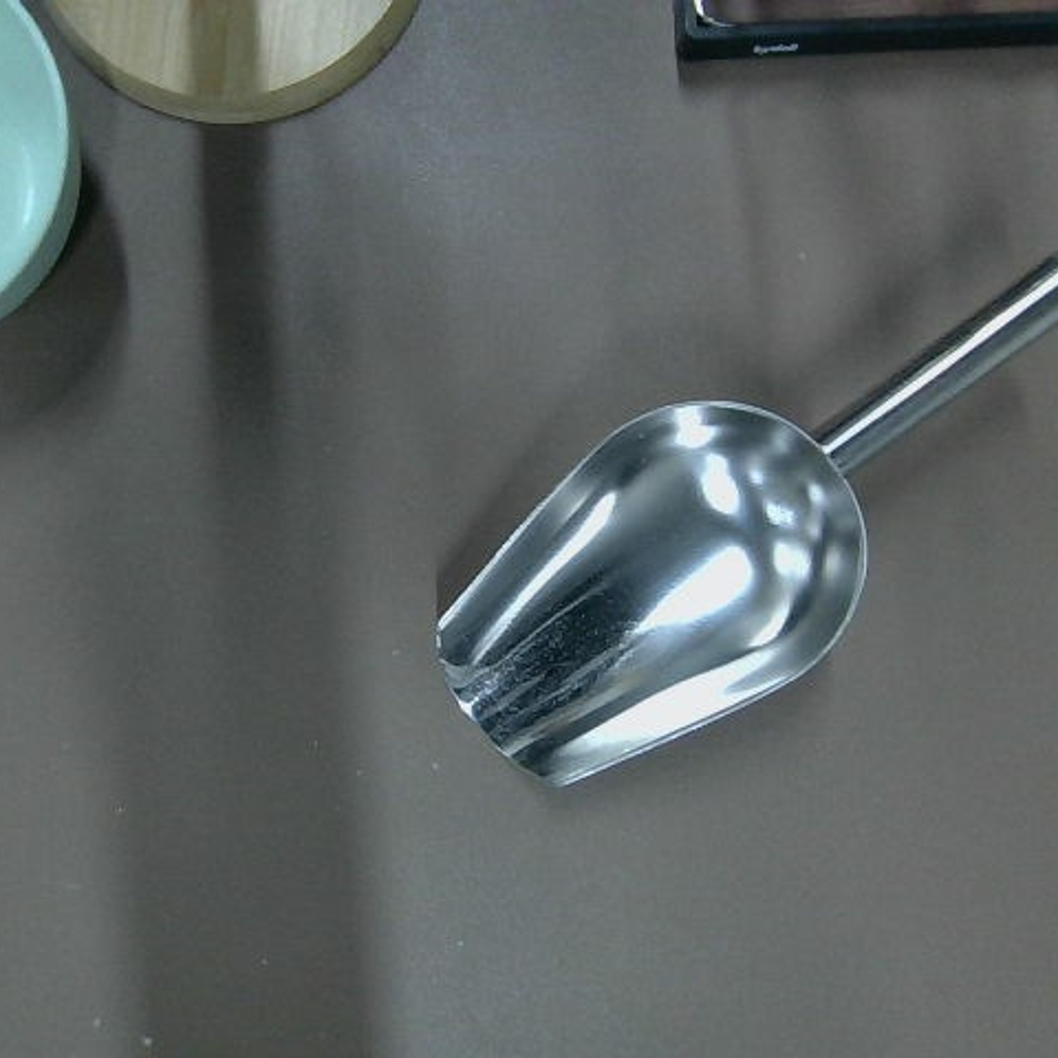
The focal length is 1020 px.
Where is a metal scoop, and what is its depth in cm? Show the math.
Location: (688, 574)
Endpoints: (732, 404), (841, 628)
Size in pixels = √((841 - 732)² + (628 - 404)²) = 249 px
Real size ≈ 7.8 cm
Depth = focal length × real size / size in pixels = 1020 × 7.8 / 249 = 32.0 cm
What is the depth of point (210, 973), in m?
0.364
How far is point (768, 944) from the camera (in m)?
0.357
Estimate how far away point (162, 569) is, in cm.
36.9
